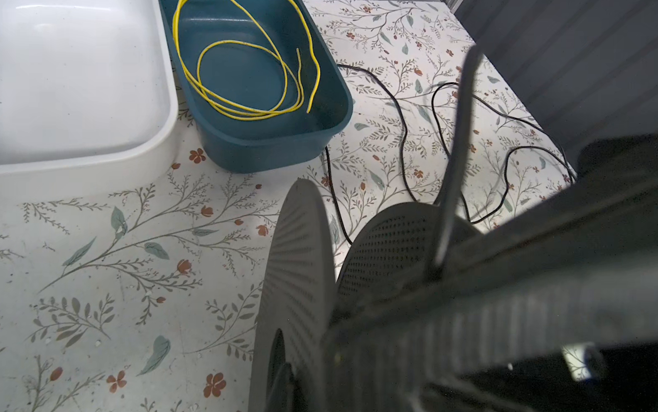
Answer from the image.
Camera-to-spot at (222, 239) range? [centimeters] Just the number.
25.7

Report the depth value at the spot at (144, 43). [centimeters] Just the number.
30.0

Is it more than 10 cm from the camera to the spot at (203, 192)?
Yes

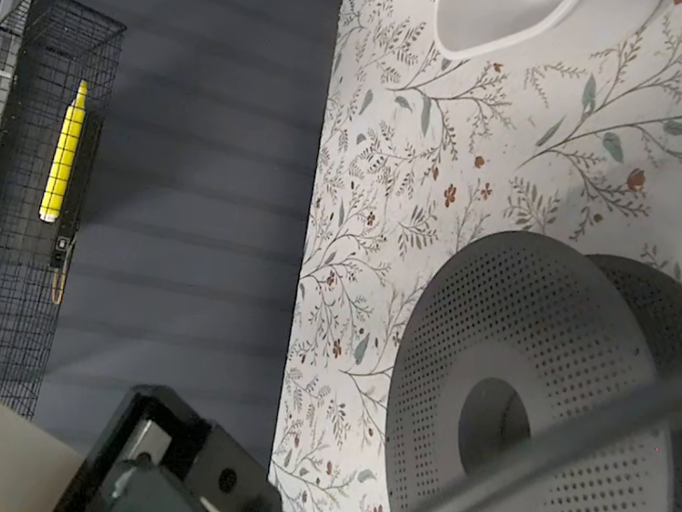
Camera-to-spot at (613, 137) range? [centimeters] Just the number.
37.1

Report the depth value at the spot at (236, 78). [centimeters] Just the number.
78.6

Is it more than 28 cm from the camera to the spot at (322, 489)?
Yes

